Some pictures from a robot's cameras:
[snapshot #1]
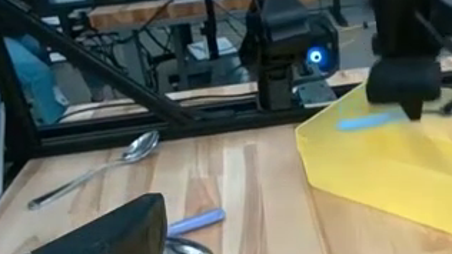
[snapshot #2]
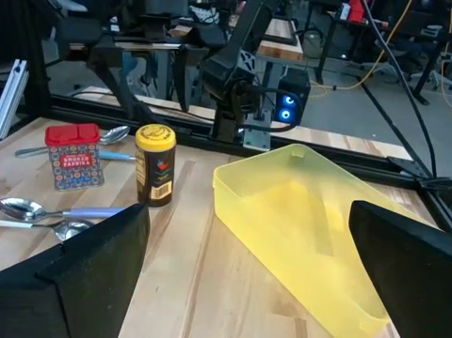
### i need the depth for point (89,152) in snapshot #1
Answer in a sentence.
The estimated depth of point (89,152) in snapshot #1 from the camera is 69.0 cm.

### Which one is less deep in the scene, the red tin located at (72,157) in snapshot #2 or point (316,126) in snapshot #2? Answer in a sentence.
Between the red tin located at (72,157) in snapshot #2 and point (316,126) in snapshot #2, the one closer to the camera is the red tin located at (72,157) in snapshot #2.

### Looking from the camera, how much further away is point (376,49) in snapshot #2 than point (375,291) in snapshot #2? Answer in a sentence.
How much farther point (376,49) in snapshot #2 is than point (375,291) in snapshot #2 from the camera: 402.4 cm.

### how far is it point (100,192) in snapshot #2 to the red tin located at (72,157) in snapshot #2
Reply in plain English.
Straight-line distance, point (100,192) in snapshot #2 to the red tin located at (72,157) in snapshot #2: 6.2 cm.

